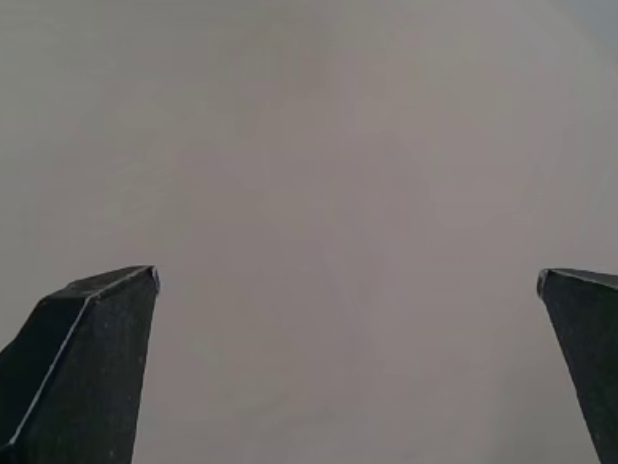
Prompt: which is deeper point 81,413 or point 135,278
Response: Point 135,278.

Prompt: Taking depth into account, what's the distance between point 81,413 and point 142,331? Roughly is fine.
Response: Somewhere around 3 centimeters.

Prompt: Compute the depth of point 81,428 in camera coordinates. Roughly is fine.
Response: Looks like 7 centimeters.

Prompt: In terms of distance from the camera, does point 78,288 exceed point 434,463?
Response: no

